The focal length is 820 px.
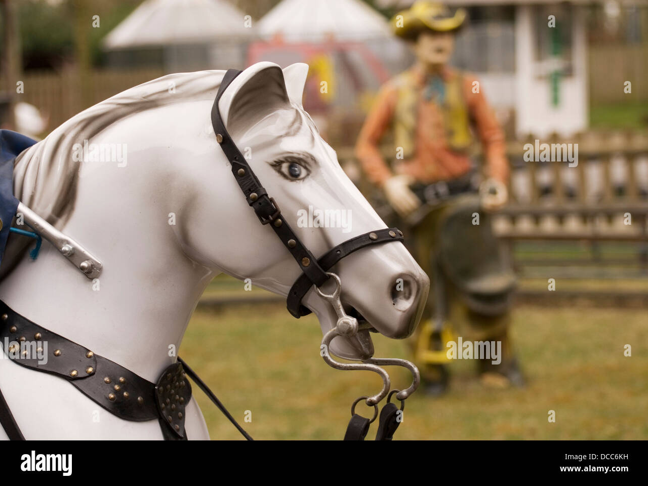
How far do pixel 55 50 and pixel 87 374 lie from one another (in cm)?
2693

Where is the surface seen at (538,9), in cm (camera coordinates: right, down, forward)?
(470, -512, 1801)

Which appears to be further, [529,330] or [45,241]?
[529,330]

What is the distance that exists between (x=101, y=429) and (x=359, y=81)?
52.7 feet

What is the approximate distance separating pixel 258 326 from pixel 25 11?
20833 millimetres

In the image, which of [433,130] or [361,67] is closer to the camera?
[433,130]

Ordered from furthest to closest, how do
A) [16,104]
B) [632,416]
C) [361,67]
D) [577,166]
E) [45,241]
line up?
[361,67] → [577,166] → [16,104] → [632,416] → [45,241]

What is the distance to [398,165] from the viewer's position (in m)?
5.92

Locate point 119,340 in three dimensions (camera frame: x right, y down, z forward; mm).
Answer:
(-405, 194, 1625)

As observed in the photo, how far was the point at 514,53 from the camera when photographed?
739 inches

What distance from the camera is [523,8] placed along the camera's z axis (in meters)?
17.9

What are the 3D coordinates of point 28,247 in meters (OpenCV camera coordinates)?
(-0.60, 0.01, 1.66)

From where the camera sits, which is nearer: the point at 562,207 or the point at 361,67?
the point at 562,207

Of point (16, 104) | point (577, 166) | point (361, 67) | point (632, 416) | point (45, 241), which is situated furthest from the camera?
point (361, 67)

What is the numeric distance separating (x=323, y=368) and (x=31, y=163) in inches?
207

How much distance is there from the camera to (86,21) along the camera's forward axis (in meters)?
20.9

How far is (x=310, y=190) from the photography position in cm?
162

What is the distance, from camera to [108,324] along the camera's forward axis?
5.32 ft

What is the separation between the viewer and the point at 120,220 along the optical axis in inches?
64.1

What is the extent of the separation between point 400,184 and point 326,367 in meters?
1.93

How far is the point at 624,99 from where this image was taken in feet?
78.6

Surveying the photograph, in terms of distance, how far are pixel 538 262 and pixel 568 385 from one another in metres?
3.10

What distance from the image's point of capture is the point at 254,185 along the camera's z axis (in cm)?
158
